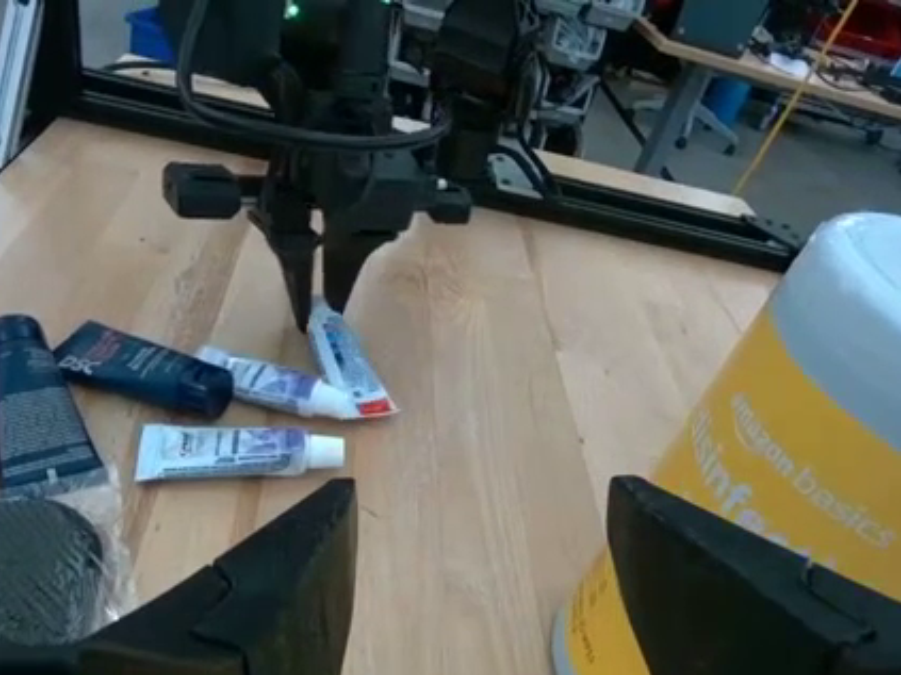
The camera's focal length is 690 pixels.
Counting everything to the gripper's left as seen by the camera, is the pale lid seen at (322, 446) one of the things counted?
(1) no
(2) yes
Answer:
2
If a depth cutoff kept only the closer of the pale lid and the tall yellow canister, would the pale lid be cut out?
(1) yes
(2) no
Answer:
1
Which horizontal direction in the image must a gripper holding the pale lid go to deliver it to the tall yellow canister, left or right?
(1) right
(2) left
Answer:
1
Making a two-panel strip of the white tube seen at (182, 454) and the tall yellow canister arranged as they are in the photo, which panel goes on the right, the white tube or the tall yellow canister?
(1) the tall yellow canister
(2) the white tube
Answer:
1
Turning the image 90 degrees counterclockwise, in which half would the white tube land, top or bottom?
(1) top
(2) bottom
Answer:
2
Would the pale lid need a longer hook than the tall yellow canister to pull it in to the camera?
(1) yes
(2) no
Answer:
1
